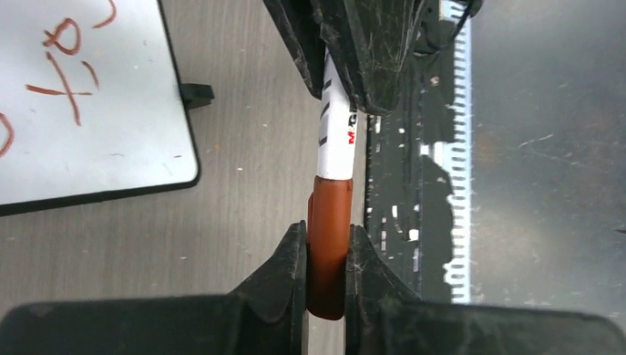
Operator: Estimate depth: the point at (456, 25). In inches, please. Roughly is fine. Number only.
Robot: 18
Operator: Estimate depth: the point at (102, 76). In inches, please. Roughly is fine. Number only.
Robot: 11
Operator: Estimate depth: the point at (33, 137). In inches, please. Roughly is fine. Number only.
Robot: 9
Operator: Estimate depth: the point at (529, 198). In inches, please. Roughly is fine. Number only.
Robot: 19
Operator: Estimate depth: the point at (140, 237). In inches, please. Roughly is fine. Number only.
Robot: 14
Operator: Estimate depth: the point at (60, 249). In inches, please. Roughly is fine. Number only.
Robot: 13
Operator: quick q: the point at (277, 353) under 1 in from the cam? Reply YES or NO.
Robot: NO
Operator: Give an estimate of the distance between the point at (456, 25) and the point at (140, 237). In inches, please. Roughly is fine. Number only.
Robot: 16
